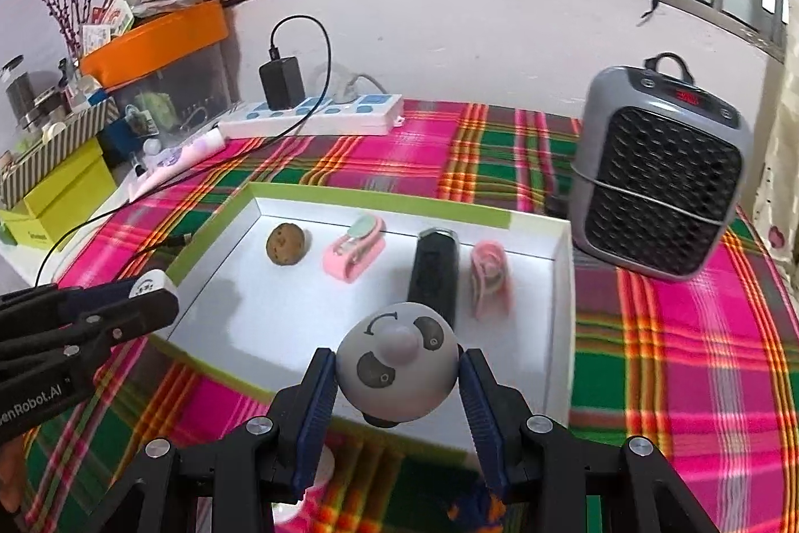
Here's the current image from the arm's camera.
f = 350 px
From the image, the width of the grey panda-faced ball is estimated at 4.3 centimeters.
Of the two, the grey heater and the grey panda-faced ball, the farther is the grey heater.
